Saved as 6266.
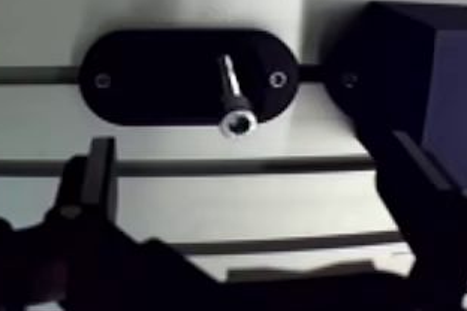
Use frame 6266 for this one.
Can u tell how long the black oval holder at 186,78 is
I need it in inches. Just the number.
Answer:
4.1
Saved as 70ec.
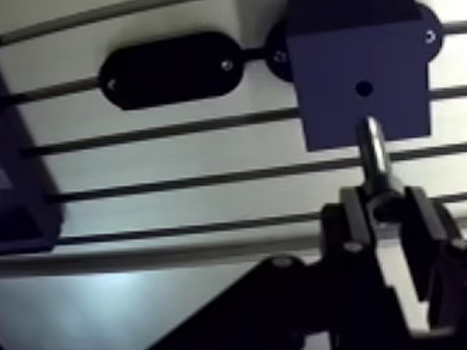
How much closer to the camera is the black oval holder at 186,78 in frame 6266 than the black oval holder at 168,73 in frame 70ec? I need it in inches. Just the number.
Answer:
3.6
